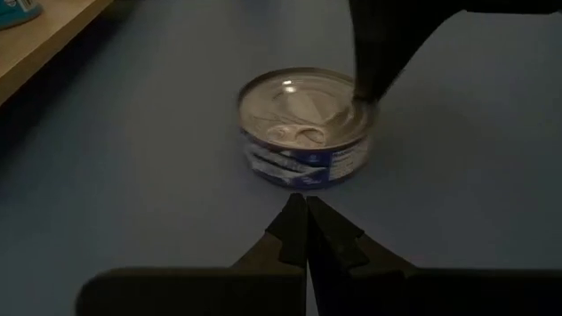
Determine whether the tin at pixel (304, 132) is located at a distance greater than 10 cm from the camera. Yes
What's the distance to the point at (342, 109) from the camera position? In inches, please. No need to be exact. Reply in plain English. The point at (342, 109) has a depth from the camera of 7 in.
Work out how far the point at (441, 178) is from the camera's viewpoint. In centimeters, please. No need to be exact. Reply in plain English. Along the camera's viewing axis, the point at (441, 178) is 17 cm out.
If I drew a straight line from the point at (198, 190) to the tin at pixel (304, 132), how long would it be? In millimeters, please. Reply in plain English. As the crow flies, the point at (198, 190) to the tin at pixel (304, 132) is 71 mm.
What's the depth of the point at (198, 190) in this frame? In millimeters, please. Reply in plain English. The point at (198, 190) has a depth from the camera of 168 mm.
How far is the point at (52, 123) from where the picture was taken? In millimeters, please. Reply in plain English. The distance from the camera to the point at (52, 123) is 218 mm.
